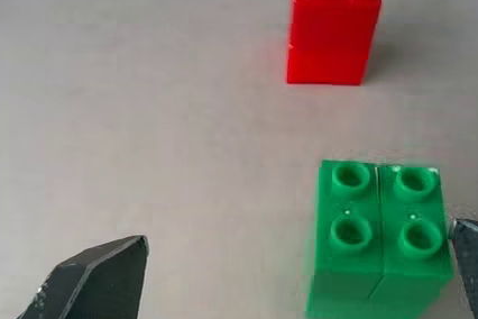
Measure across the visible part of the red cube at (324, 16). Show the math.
Real size ≈ 3.0 cm
Opposite edges: (291, 15), (377, 20)
Apparent size = sqrt((377 - 291)^2 + (20 - 15)^2) = 86 px
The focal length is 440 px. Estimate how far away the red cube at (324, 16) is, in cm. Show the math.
Distance from the camera = focal length * real size / apparent size = 440 * 3.0 / 86 = 15.3 cm
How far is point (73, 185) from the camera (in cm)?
14.4
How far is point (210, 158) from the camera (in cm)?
15.0
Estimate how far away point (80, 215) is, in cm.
13.8
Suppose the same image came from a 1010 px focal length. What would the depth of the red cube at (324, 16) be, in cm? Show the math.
Distance from the camera = focal length * real size / apparent size = 1010 * 3.0 / 86 = 35.2 cm
